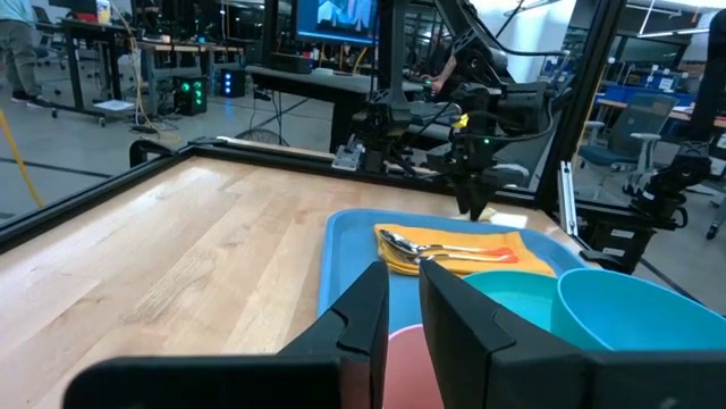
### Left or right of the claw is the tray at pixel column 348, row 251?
The tray at pixel column 348, row 251? left.

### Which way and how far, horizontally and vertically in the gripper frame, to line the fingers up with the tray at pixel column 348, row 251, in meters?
It's 0.034 meters left and 0.159 meters down.

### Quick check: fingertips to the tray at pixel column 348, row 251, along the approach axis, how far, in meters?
Roughly 0.331 meters.

